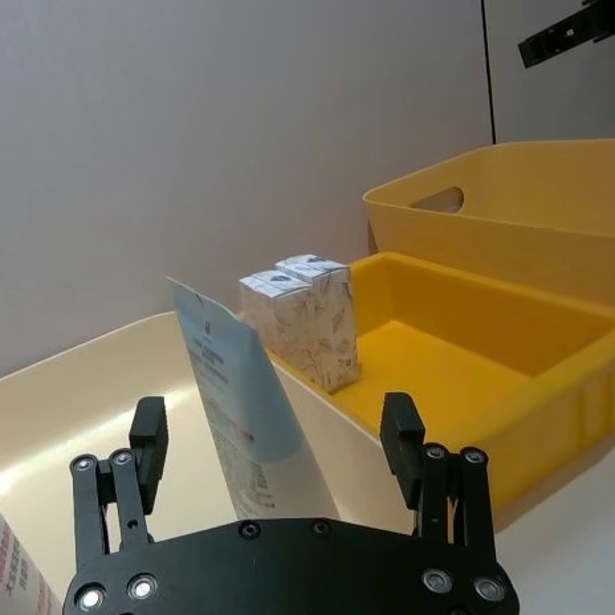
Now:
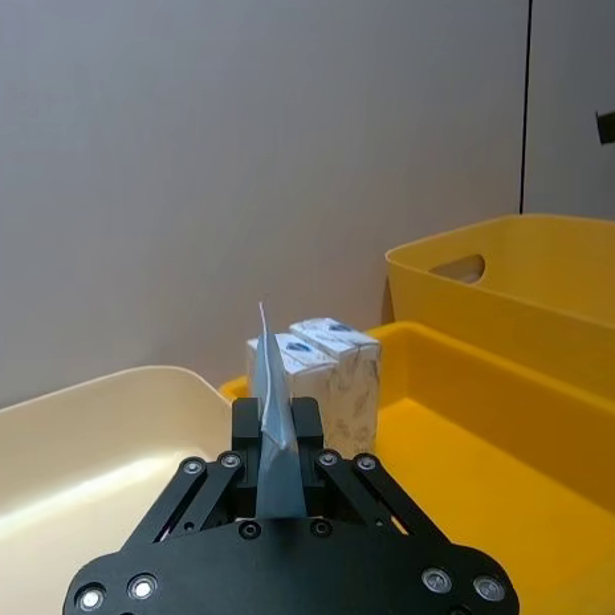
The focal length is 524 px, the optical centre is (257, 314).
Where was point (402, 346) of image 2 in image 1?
[382, 274]
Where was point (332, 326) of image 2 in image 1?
[310, 259]
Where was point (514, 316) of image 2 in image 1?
[464, 231]
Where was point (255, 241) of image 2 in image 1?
[242, 197]
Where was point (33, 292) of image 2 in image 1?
[59, 258]
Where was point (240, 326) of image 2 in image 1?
[239, 272]
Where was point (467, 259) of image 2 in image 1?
[445, 192]
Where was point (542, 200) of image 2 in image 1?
[515, 129]
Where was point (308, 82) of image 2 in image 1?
[271, 50]
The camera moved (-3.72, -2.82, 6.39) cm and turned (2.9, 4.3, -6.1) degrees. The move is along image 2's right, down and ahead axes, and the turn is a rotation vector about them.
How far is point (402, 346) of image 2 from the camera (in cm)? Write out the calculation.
In image 1: (382, 274)
Lens distortion: small
Without the rotation = (382, 274) rotated by (-2.9, -4.3, 6.1) degrees = (343, 312)
Disparity in x = 343 - 402 = -59 px
Pixels from centre = 343 - 257 = 86 px
Depth = (focal length × move right - pixels from centre × move ahead) / disparity = (524 × (-3.72) - 86 × 6.39) / (-59) = (-1949.28 - 549.54) / (-59) = -2498.82 / (-59) = 42.4 cm
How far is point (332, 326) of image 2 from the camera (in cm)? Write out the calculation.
In image 1: (310, 259)
Lens distortion: small
Without the rotation = (310, 259) rotated by (-2.9, -4.3, 6.1) degrees = (275, 290)
Disparity in x = 275 - 332 = -57 px
Pixels from centre = 275 - 257 = 18 px
Depth = (focal length × move right - pixels from centre × move ahead) / disparity = (524 × (-3.72) - 18 × 6.39) / (-57) = (-1949.28 - 115.02) / (-57) = -2064.3 / (-57) = 36.2 cm
